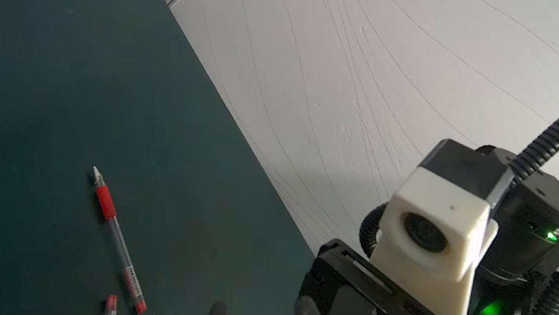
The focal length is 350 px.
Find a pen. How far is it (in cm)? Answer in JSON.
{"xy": [104, 195], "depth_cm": 32.9}
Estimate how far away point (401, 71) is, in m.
0.68
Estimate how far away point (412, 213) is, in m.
0.15
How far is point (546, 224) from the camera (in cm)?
18.9
